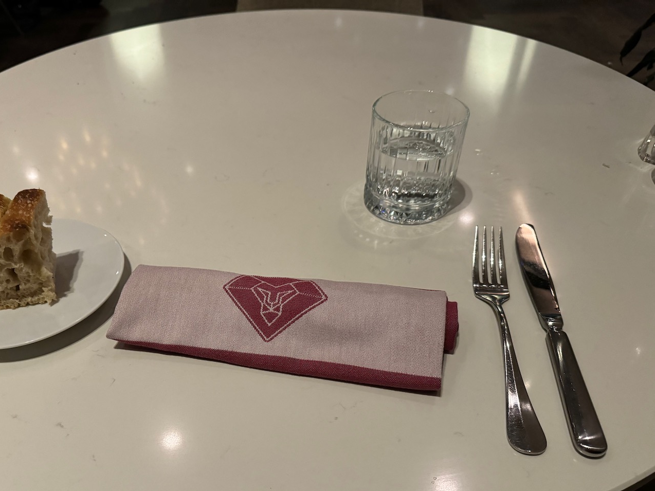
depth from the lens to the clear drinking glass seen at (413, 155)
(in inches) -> 24.6 inches
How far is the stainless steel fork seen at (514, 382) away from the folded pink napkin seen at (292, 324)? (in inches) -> 5.6 inches
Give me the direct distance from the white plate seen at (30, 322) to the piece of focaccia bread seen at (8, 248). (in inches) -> 2.0 inches
